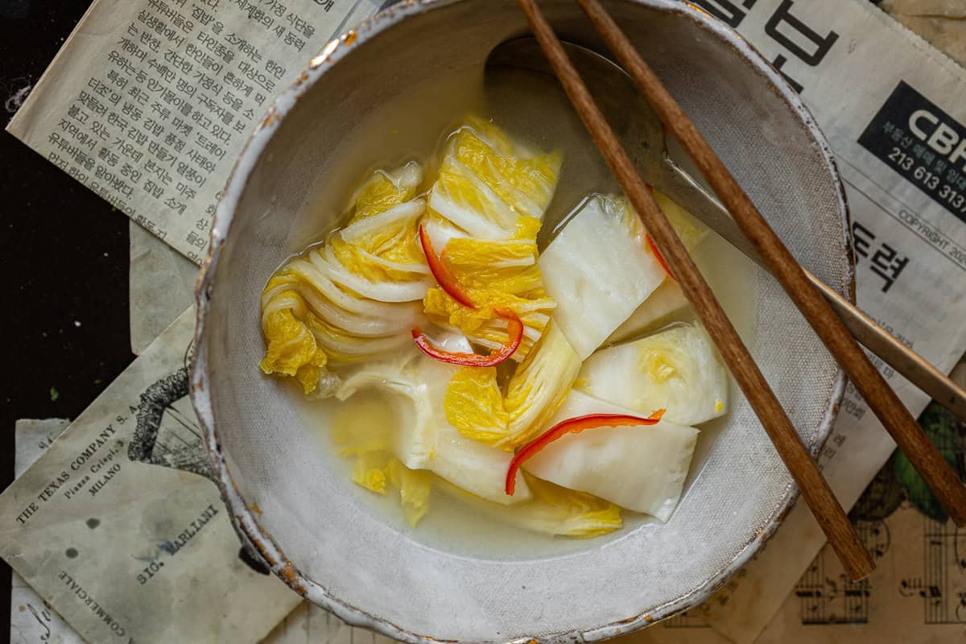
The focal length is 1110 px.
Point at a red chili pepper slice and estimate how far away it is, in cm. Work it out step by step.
Position in the image: (571, 429)
Edges: (507, 469), (663, 410)
Span in the image = √((663 − 507)² + (469 − 410)²) = 167 px
Physical span ≈ 4.3 cm
Depth = focal length × physical span ÷ span in the image = 1110 × 4.3 ÷ 167 = 28.6 cm
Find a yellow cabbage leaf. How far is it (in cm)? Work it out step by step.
Position in the image: (540, 386)
Edges: (511, 445), (564, 336)
Span in the image = √((564 − 511)² + (445 − 336)²) = 121 px
Physical span ≈ 3.2 cm
Depth = focal length × physical span ÷ span in the image = 1110 × 3.2 ÷ 121 = 29.4 cm
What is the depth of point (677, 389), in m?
0.294
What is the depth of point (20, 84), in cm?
31.7
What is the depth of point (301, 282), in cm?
28.8
